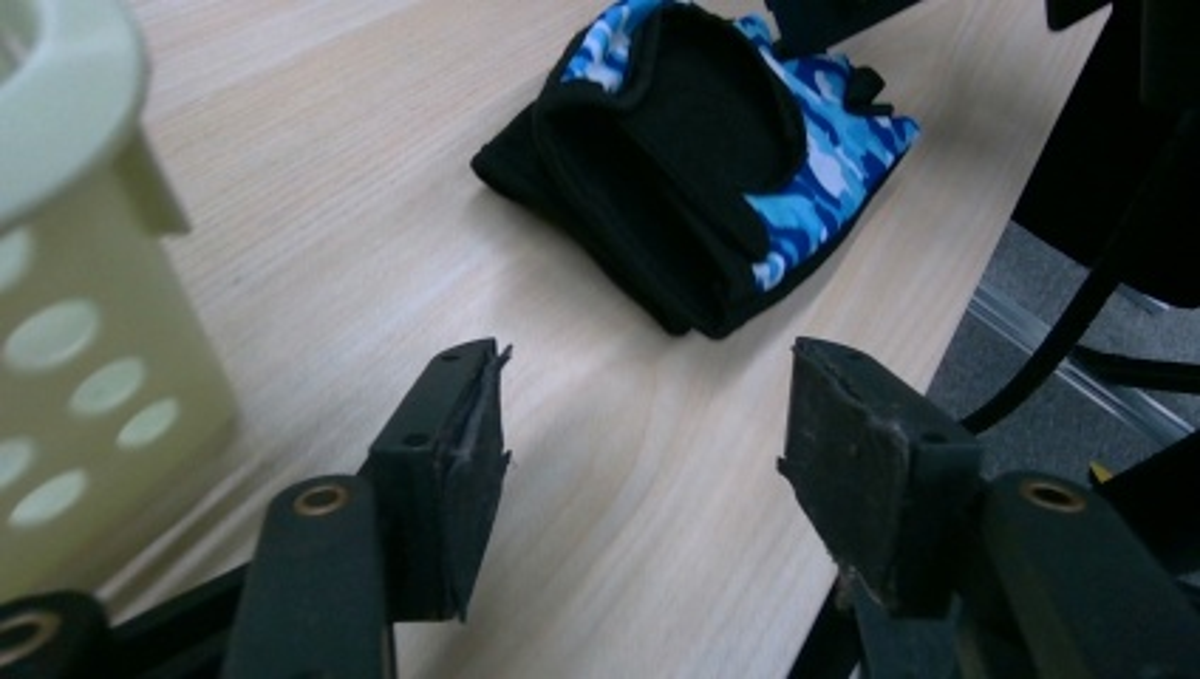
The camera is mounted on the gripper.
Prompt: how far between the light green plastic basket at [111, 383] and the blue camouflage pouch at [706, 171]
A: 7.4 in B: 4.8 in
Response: B: 4.8 in

